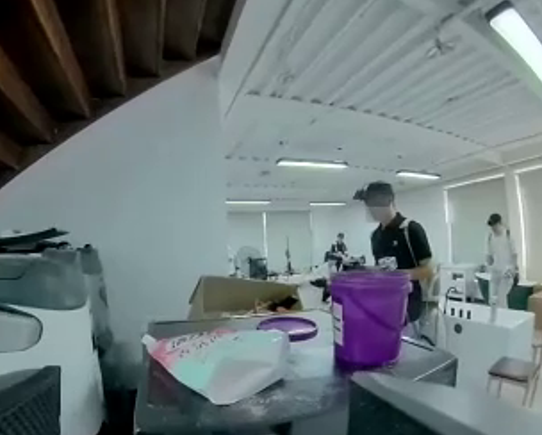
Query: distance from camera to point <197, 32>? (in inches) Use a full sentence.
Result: Point <197, 32> lies at roughly 55.5 in from the camera.
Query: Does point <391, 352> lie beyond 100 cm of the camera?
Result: no
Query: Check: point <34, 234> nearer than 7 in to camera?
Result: no
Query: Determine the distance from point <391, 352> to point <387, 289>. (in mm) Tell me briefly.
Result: Straight-line distance, point <391, 352> to point <387, 289>: 123 mm.
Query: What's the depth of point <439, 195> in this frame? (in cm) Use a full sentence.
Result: Point <439, 195> lies at roughly 529.1 cm from the camera.
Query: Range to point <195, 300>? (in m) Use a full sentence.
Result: The estimated depth of point <195, 300> from the camera is 1.163 m.
